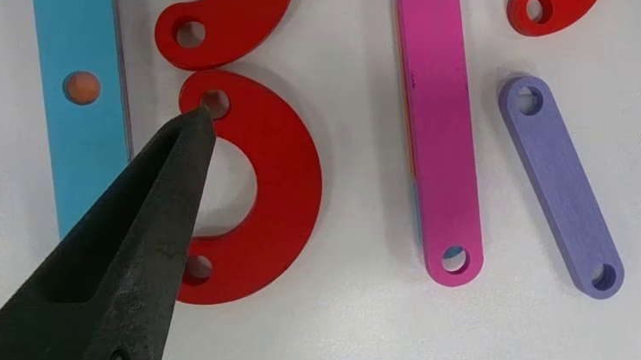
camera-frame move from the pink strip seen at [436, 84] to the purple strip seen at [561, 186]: 46 mm to the right, 35 mm down and 14 mm forward
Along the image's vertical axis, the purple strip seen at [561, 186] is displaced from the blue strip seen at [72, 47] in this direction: down.
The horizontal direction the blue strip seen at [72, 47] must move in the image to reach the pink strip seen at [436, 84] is right.
